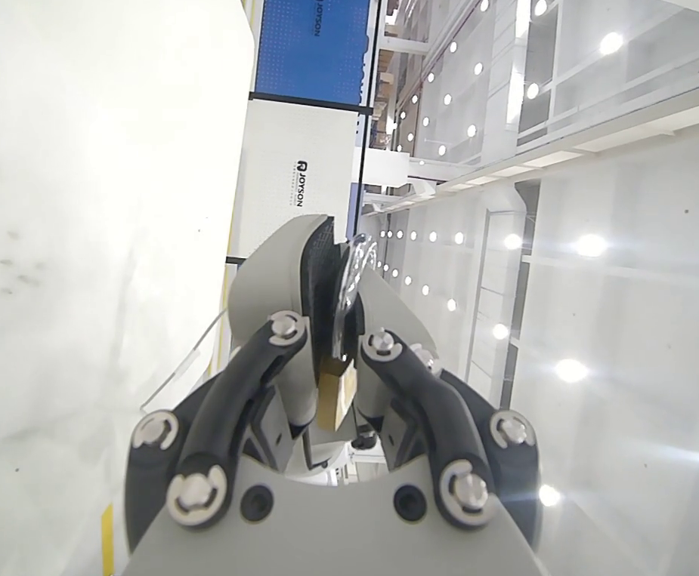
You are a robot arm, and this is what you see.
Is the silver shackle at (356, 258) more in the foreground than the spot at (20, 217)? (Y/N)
Y
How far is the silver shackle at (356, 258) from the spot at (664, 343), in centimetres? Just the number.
454.2
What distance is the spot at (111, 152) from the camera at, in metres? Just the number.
0.236
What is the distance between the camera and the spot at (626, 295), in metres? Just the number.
3.714
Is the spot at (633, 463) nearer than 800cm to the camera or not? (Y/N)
Y
